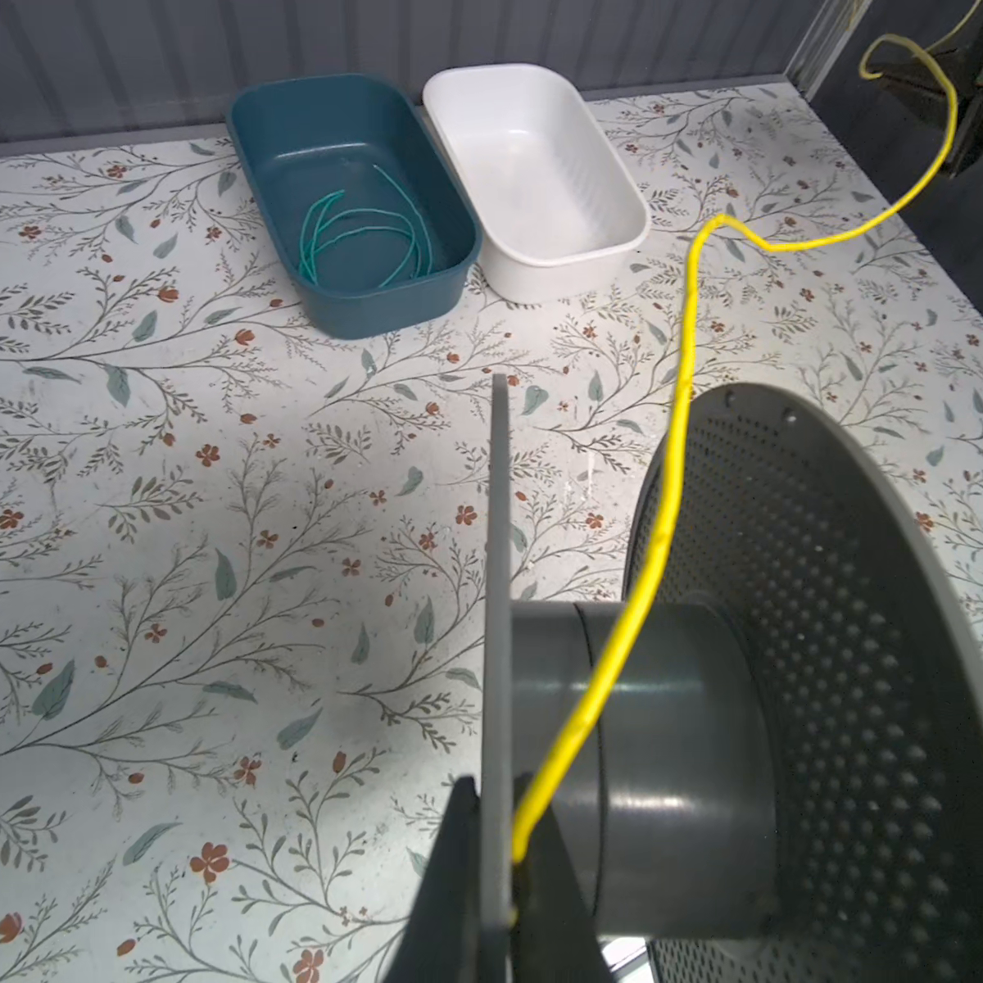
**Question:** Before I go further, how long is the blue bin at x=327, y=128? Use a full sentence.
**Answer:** Tip to tip, the blue bin at x=327, y=128 measures about 0.251 metres.

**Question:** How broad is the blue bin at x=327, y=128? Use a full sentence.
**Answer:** The blue bin at x=327, y=128 has a width of 0.169 metres.

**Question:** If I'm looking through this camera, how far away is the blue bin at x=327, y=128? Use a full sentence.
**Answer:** The z-distance from the camera to the blue bin at x=327, y=128 is 0.539 metres.

